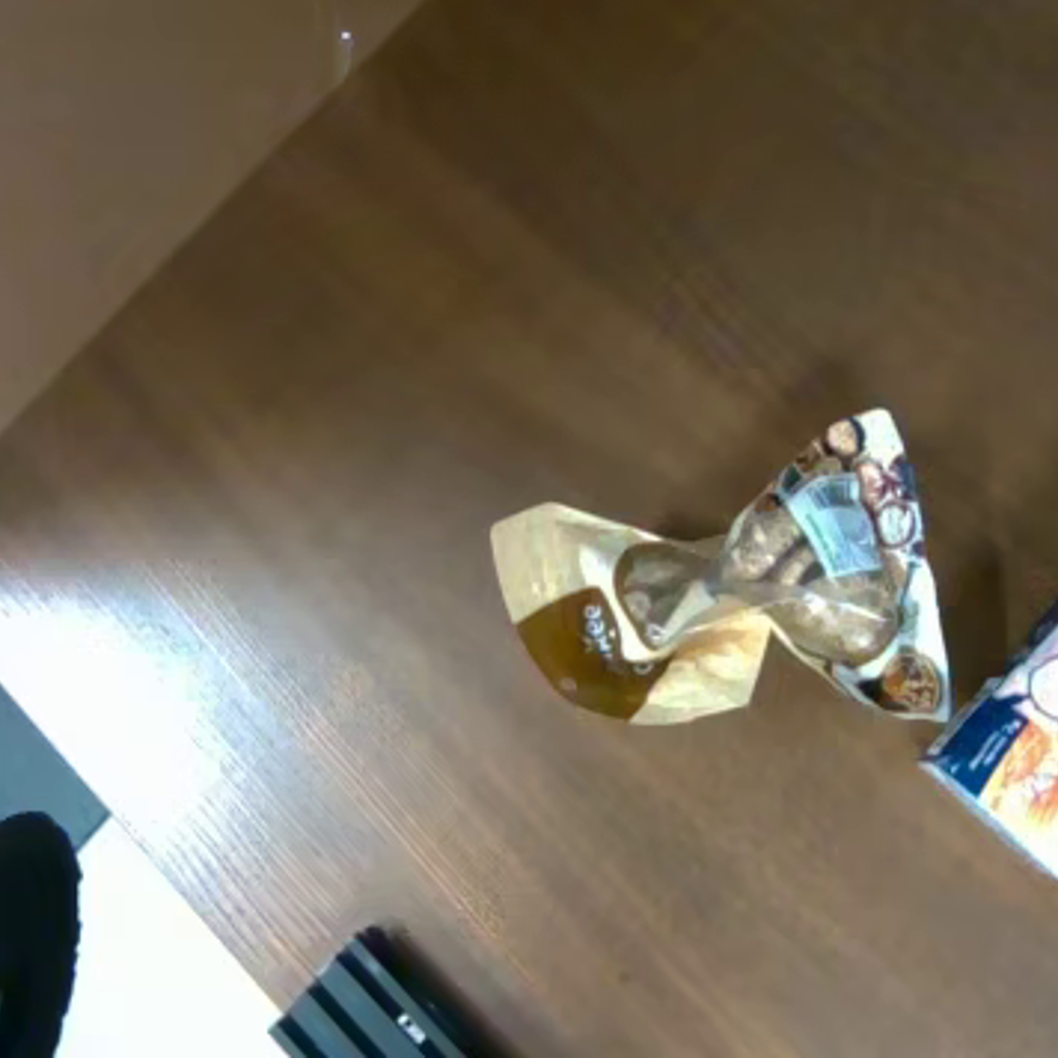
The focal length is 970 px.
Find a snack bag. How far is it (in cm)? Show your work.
Location: (652, 613)
Edge pixels: (523, 641), (925, 561)
Apparent size = sqrt((925 - 523)^2 + (641 - 561)^2) = 410 px
Actual size: about 18.7 cm
Distance from the camera = focal length * actual size / apparent size = 970 * 18.7 / 410 = 44.2 cm
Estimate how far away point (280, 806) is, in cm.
49.4
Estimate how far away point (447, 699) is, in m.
0.494
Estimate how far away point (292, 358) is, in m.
0.547
